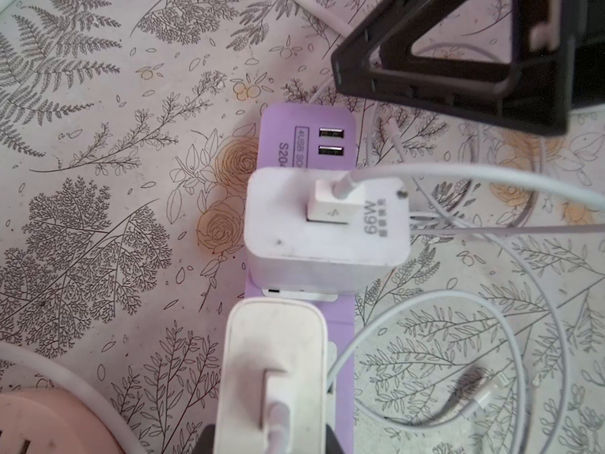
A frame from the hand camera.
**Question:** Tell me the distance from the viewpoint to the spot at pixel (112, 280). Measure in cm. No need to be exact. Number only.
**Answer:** 17

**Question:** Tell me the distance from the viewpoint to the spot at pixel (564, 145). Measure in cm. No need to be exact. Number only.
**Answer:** 22

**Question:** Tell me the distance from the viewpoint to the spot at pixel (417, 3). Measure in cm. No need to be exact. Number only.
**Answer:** 11

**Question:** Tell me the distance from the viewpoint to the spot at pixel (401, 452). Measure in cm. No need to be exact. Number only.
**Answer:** 16

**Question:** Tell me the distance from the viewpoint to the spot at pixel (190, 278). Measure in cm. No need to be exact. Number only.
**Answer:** 17

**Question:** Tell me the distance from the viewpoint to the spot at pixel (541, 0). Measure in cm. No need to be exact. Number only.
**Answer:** 10

